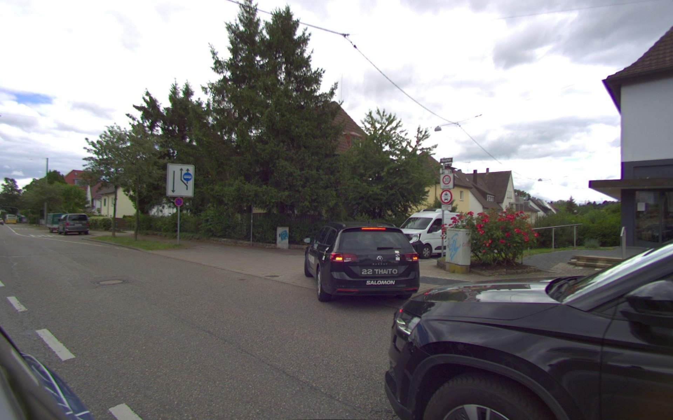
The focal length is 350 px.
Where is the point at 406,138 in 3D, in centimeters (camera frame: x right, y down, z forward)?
(564, -508, 2609)

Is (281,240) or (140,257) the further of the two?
(281,240)

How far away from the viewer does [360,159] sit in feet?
81.8

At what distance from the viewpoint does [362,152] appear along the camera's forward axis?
2572 centimetres

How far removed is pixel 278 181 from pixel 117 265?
10.2 metres

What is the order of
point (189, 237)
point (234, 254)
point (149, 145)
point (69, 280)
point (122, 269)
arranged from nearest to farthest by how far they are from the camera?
point (69, 280) → point (122, 269) → point (234, 254) → point (149, 145) → point (189, 237)

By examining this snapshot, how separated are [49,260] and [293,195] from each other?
31.8 feet

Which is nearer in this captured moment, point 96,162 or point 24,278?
point 24,278

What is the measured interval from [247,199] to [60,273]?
413 inches

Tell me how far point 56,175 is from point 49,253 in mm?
82809

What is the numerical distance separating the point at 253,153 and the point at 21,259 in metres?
9.96

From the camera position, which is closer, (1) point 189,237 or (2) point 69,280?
(2) point 69,280

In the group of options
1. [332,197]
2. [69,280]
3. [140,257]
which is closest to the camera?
[69,280]

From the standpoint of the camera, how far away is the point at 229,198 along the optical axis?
17.6 m

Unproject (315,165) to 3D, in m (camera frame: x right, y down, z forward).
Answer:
(-0.81, -2.16, 17.78)

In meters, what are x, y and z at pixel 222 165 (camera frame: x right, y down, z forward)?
(-5.95, -2.31, 19.11)

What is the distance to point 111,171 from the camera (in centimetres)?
2309

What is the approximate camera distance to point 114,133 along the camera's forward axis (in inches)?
804

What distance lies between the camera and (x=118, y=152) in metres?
24.4

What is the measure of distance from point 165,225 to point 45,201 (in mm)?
37027

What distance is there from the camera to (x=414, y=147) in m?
24.4

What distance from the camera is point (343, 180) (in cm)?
1908

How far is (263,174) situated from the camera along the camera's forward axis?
770 inches
